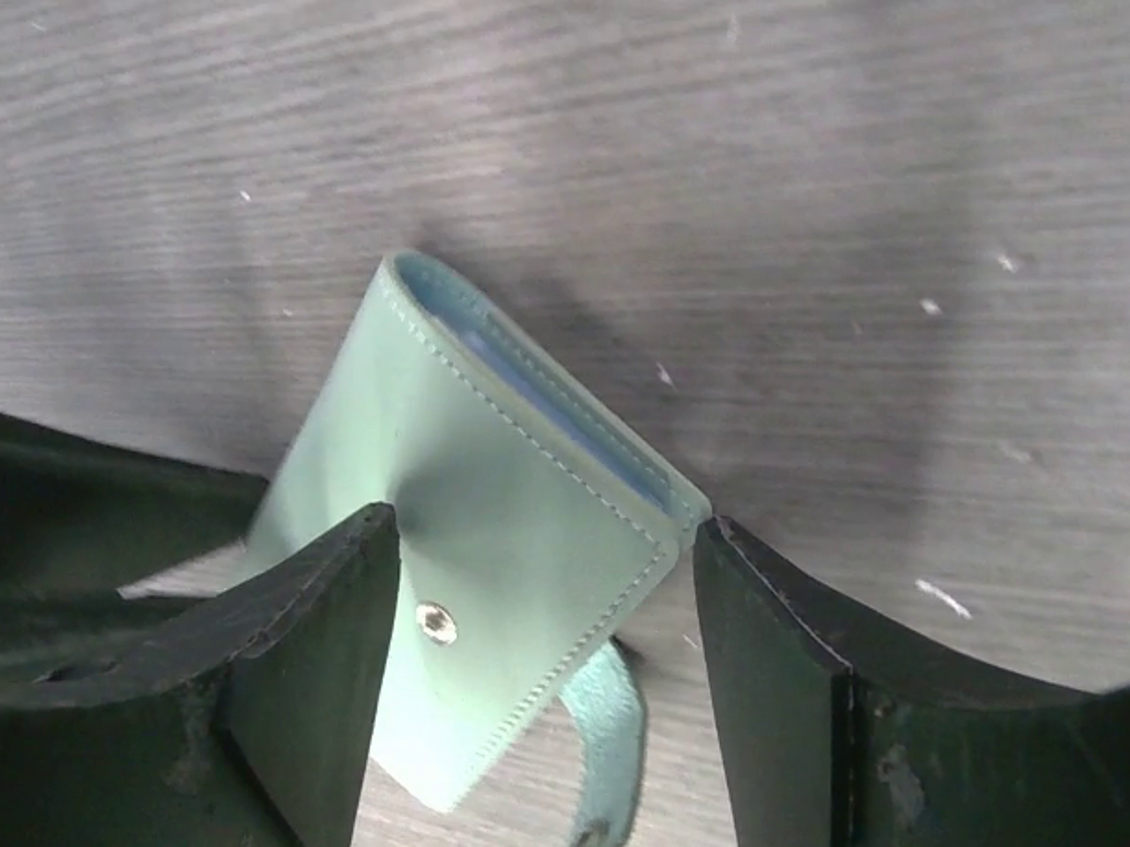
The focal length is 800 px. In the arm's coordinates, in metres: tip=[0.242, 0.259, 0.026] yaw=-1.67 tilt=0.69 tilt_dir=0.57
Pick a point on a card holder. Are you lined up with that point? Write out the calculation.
Card holder: at (455, 429)
Going straight down, the gripper lands at: (544, 533)
Offset right in the picture ≈ -0.011 m
Offset up in the picture ≈ 0.022 m
Picture right, in the arm's axes = (cos(yaw), sin(yaw)) = (cos(-1.67), sin(-1.67)) = (-0.099, -0.995)
Picture up, in the arm's axes = (-sin(yaw), cos(yaw)) = (0.995, -0.099)
Move = offset right × picture right + offset up × picture up = -0.011 × (-0.099, -0.995) + 0.022 × (0.995, -0.099) = (0.023, 0.009) m
Goal = tip + move = (0.242, 0.259) + (0.023, 0.009) = (0.265, 0.268) m
Length of the move = √(0.023² + 0.009²) = 0.025 m
Lined up (within 0.02 m)? 0.025 ≥ 0.02, so no
